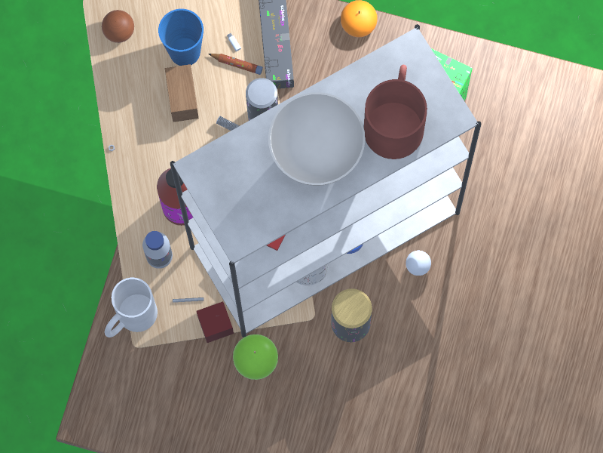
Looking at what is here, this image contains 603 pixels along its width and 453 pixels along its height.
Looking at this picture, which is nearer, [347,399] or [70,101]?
[347,399]

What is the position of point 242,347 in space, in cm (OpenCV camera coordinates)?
(-9.8, 20.0, 352.2)

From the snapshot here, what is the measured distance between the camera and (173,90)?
3.641 metres

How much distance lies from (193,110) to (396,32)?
0.388 metres

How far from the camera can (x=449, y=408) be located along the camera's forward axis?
355.7cm

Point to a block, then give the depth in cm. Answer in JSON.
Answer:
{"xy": [182, 93], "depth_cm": 364.0}

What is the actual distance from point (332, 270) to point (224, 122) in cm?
31.7

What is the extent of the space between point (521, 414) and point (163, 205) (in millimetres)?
691

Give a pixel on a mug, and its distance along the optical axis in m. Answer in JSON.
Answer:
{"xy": [132, 306], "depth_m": 3.599}

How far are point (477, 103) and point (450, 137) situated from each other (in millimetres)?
559

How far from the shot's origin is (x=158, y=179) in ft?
11.568

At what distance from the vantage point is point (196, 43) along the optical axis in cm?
360.5

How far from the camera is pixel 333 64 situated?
12.180 ft

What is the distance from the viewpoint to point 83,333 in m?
4.364

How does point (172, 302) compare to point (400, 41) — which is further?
point (172, 302)

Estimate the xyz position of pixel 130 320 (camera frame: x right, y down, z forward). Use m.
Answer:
(-0.281, 0.154, 3.504)

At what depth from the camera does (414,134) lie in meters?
3.047

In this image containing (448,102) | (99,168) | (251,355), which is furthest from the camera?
(99,168)

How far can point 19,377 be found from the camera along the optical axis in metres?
4.342
